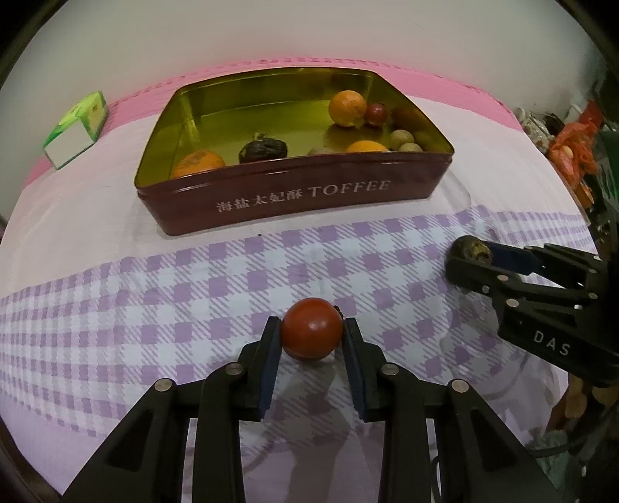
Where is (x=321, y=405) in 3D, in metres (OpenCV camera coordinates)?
(0.006, 0.079, 0.115)

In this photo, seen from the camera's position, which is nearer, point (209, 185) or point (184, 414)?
point (184, 414)

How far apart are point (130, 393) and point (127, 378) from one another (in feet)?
0.033

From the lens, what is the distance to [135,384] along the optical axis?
4.18 inches

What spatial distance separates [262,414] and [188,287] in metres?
0.102

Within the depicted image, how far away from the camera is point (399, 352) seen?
0.130m

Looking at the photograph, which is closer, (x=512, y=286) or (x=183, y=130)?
(x=512, y=286)

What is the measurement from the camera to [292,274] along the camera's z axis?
14.8 cm

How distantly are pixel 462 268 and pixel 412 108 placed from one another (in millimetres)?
157

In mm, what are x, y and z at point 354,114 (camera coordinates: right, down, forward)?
(42, -144, 197)

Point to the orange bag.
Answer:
(573, 149)

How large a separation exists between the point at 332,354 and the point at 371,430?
2.08 inches

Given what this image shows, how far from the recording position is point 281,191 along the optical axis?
0.145 m

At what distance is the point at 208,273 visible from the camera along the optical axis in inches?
5.65

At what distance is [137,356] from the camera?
0.114 m

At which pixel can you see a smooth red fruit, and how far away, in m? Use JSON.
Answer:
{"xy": [312, 333], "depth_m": 0.106}

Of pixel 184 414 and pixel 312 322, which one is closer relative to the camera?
pixel 184 414

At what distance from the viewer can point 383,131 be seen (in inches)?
8.94

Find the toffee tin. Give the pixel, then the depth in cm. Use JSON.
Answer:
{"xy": [294, 197], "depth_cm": 15.4}

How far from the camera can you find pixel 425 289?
0.490 ft

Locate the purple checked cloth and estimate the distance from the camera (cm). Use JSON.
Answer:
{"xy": [194, 279], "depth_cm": 14.1}
